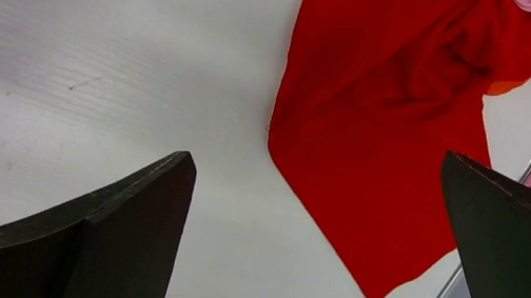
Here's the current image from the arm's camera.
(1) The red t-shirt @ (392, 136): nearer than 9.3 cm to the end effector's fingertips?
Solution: Nope
